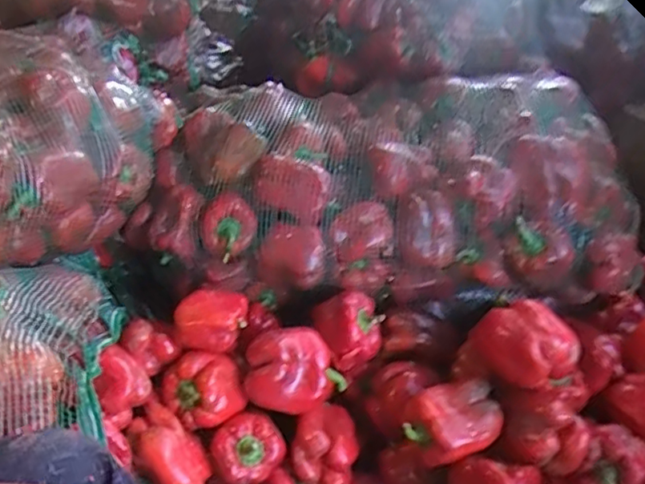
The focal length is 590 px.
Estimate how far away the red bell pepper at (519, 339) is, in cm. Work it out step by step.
Endpoints: (491, 309), (561, 378)
True span ≈ 12.5 cm
Span in the image = sqrt((561 - 491)^2 + (378 - 309)^2) = 98 px
Depth = focal length * true span / span in the image = 590 * 12.5 / 98 = 75.3 cm
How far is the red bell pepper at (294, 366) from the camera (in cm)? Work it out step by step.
Endpoints: (243, 384), (335, 384)
True span ≈ 12.2 cm
Span in the image = 335 - 243 = 92 px
Depth = focal length * true span / span in the image = 590 * 12.2 / 92 = 78.2 cm
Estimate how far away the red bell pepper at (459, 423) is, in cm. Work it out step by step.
Endpoints: (408, 439), (497, 402)
True span ≈ 12.0 cm
Span in the image = sqrt((497 - 408)^2 + (439 - 402)^2) = 96 px
Depth = focal length * true span / span in the image = 590 * 12.0 / 96 = 73.8 cm
